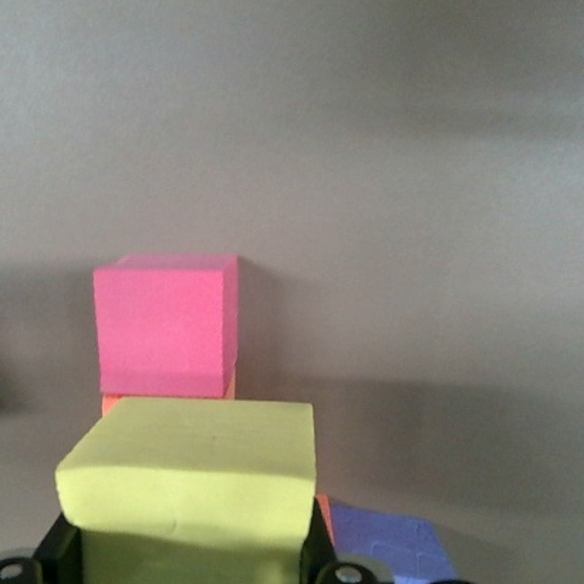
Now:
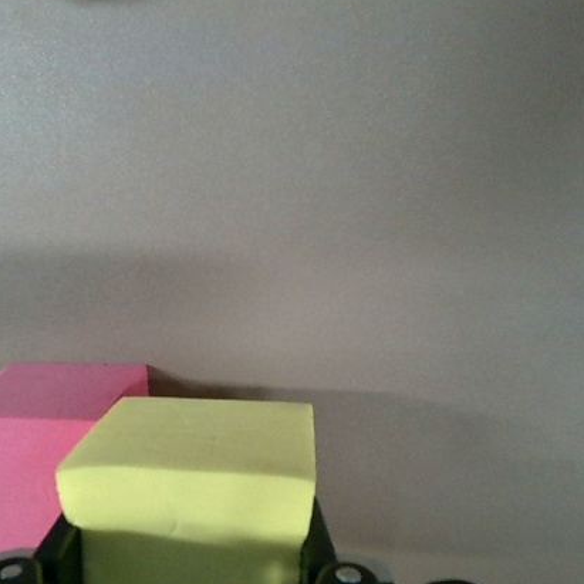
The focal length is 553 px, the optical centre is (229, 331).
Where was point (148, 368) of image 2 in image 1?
[239, 260]
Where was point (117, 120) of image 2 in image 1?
[222, 58]
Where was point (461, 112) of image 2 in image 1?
[486, 51]
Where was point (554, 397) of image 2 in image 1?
[555, 275]
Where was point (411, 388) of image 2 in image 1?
[444, 269]
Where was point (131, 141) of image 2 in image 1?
[233, 75]
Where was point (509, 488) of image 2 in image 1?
[519, 350]
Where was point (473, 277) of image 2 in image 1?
[493, 180]
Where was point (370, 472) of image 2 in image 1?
[410, 338]
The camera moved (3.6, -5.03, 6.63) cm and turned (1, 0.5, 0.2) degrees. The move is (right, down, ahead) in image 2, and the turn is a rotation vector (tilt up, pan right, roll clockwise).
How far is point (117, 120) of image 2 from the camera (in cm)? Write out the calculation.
Match in image 1: (222, 58)
Lens distortion: small
Without the rotation = (222, 58) rotated by (-1, -0.5, -0.2) degrees = (216, 70)
Shift in x = 216 - 117 = 99 px
Pixels from centre = 216 - 229 = -13 px
Depth = (focal length * move right - pixels from centre * move ahead) / shift = (553 * 3.6 - (-13) * 6.63) / 99 = (1990.8 - (-86.19)) / 99 = 2076.99 / 99 = 21.0 cm
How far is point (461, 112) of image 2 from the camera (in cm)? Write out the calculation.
Match in image 1: (486, 51)
Lens distortion: small
Without the rotation = (486, 51) rotated by (-1, -0.5, -0.2) degrees = (477, 63)
Shift in y = 63 - 112 = -49 px
Pixels from centre = 63 - 331 = -268 px
Depth = (focal length * move down - pixels from centre * move ahead) / shift = (553 * (-5.03) - (-268) * 6.63) / (-49) = (-2781.59 - (-1776.84)) / (-49) = -1004.75 / (-49) = 20.5 cm
